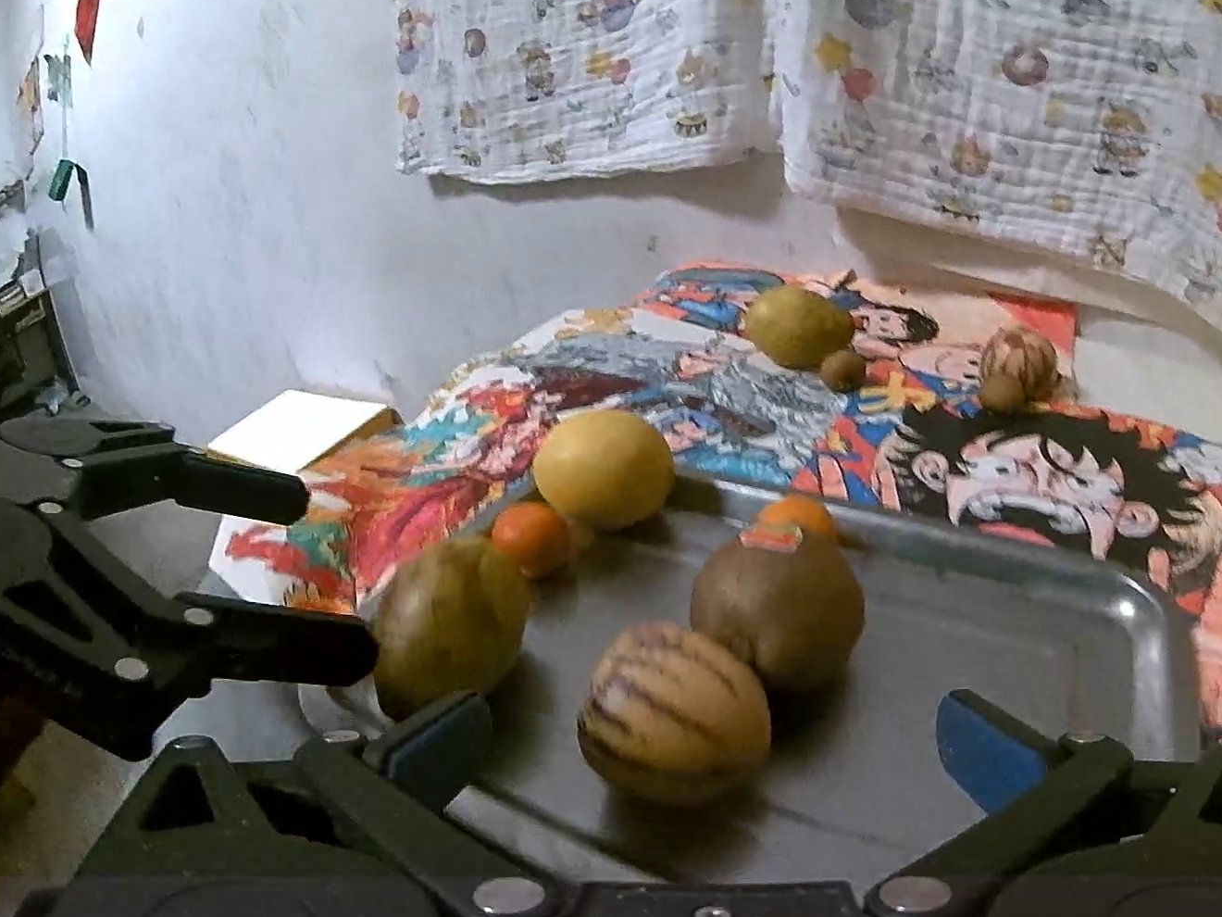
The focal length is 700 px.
Input: i need the depth for the striped tan fruit at x=671, y=724
Output: 6.6 inches
Input: I'm about to grab the striped tan fruit at x=671, y=724. How wide is it?
Output: 2.0 inches
